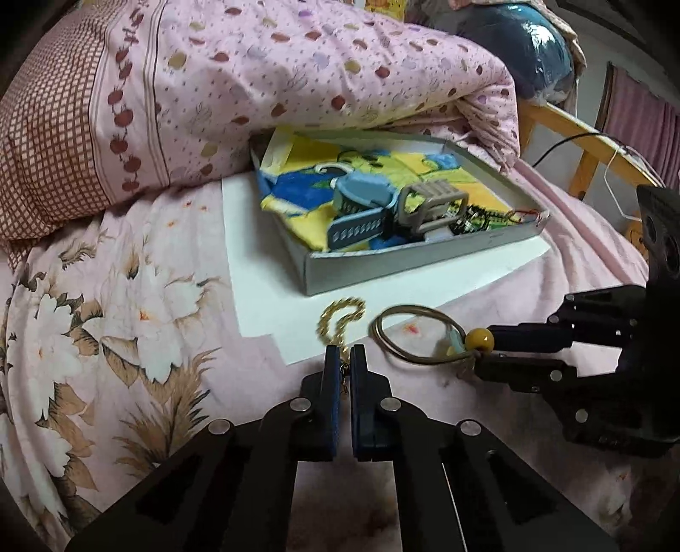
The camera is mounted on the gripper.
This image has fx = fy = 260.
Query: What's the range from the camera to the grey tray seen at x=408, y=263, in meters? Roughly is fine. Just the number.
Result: 0.19
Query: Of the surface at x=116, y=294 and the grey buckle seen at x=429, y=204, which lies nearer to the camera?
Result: surface at x=116, y=294
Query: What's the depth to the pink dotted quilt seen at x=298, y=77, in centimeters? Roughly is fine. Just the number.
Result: 19
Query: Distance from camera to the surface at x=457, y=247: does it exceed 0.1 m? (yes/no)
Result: Yes
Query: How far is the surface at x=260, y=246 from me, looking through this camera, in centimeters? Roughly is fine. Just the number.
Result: 20
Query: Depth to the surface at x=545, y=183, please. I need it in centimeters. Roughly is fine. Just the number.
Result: 38
